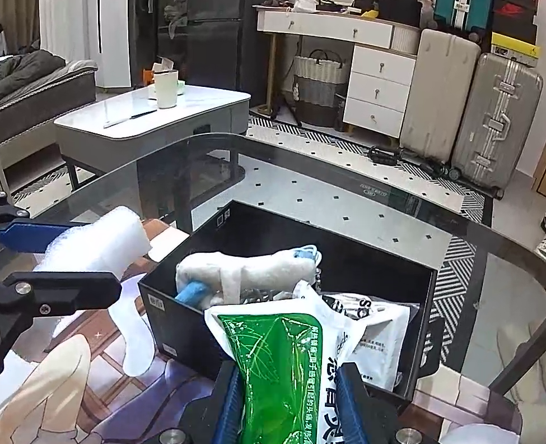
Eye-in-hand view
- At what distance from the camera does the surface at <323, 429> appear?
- 9.3 centimeters
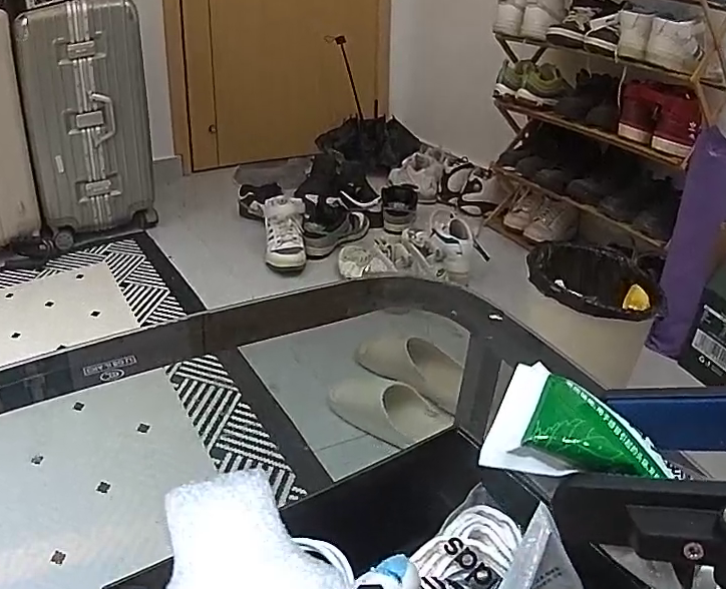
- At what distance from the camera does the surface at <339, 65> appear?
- 240.2 centimeters
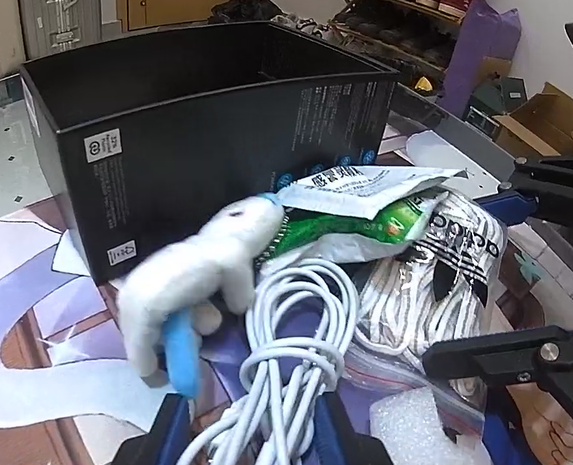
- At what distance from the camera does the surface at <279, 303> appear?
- 14.2 centimeters
